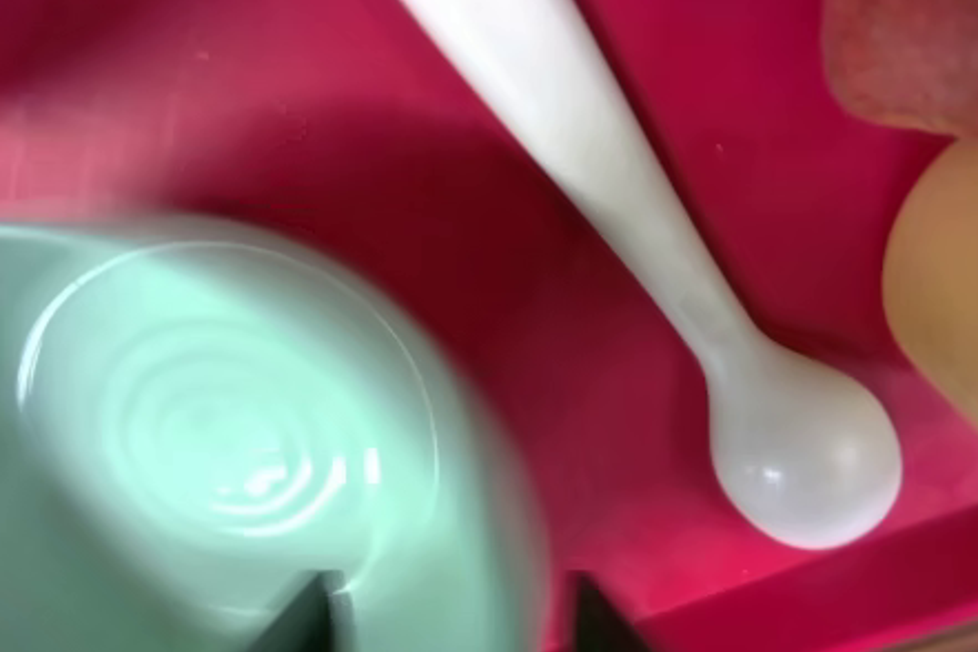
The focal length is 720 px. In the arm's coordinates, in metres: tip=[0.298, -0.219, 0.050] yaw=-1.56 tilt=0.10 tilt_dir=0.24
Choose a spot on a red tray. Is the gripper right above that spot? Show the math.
Red tray: pixel (194, 80)
Where the gripper would land: (459, 443)
Error right in the image ≈ -0.045 m
Error up in the image ≈ 0.065 m
Image right, in the arm's axes = (cos(yaw), sin(yaw)) = (cos(-1.56), sin(-1.56)) = (0.011, -1.000)
Image up, in the arm's axes = (-sin(yaw), cos(yaw)) = (1.000, 0.011)
Move = error right * image right + error up * image up = -0.045 * (0.011, -1.000) + 0.065 * (1.000, 0.011) = (0.065, 0.046) m
New position = tip + move = (0.298, -0.219) + (0.065, 0.046) = (0.363, -0.173) m
Distance to move = sqrt(0.065^2 + 0.046^2) = 0.080 m
Lined up (within 0.02 m)? 0.080 >= 0.02, so no
